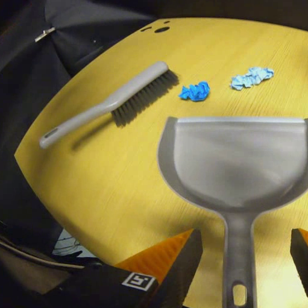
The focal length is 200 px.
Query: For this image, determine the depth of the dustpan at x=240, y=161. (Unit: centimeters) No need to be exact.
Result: 22 cm
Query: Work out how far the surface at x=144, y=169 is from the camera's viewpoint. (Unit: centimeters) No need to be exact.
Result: 28 cm
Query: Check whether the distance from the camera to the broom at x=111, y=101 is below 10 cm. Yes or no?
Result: No
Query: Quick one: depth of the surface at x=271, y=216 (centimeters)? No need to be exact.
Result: 17 cm
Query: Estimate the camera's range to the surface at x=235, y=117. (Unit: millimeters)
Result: 237 mm
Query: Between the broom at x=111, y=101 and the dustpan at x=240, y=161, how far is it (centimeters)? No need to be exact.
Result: 22 cm
